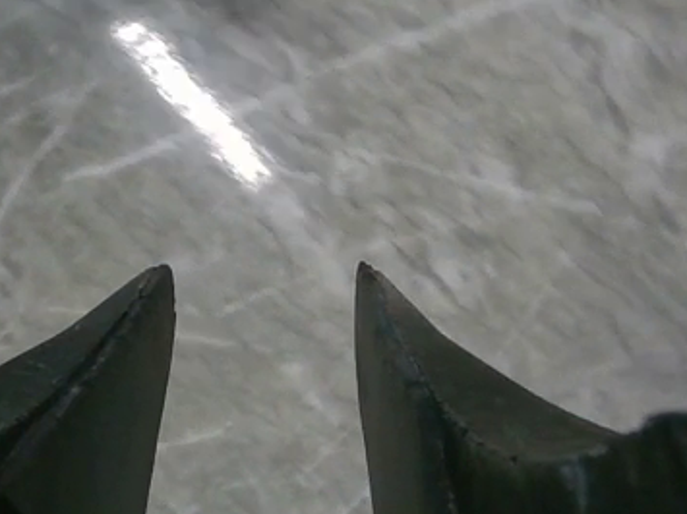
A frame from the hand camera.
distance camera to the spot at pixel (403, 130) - 0.299 meters.
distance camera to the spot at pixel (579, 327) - 0.296 meters.
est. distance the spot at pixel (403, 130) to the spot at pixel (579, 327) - 0.100 meters.
